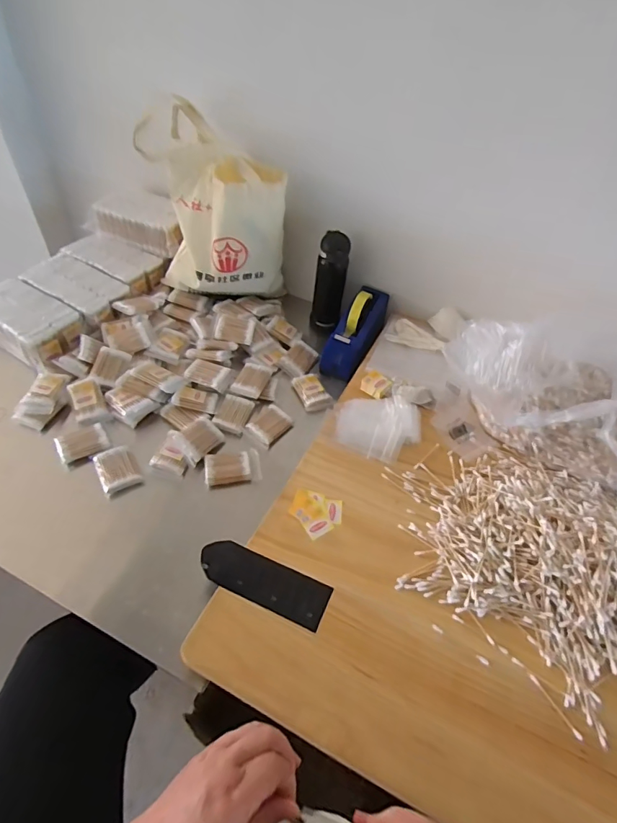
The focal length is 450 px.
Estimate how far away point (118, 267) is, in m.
1.00
